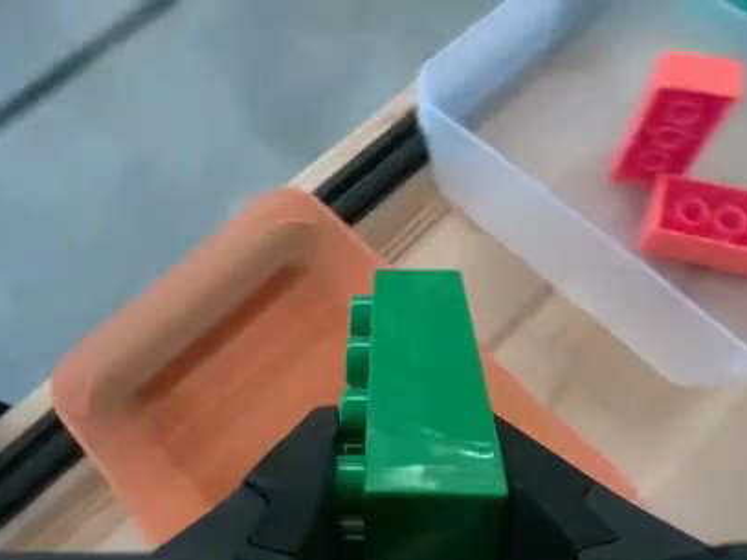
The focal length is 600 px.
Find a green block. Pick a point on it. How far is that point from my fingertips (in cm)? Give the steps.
Where the fingertips would meet: at (406, 440), depth ≈ 11.0 cm
Green block: at (426, 507), depth ≈ 7.5 cm
Forward = object depth − fingertip depth = 7.5 − 11.0 = -3.5 cm
Right of the fingertips ≈ -0.1 cm
Down from the fingertips ≈ 0.3 cm
Total distance = √(forward² + right² + down²) = √((-3.5)² + (-0.1)² + 0.3²) = 3.5 cm
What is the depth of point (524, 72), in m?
0.315
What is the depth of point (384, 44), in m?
1.271
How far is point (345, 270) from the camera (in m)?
0.258
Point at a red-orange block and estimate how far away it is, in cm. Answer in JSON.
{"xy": [696, 90], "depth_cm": 23.6}
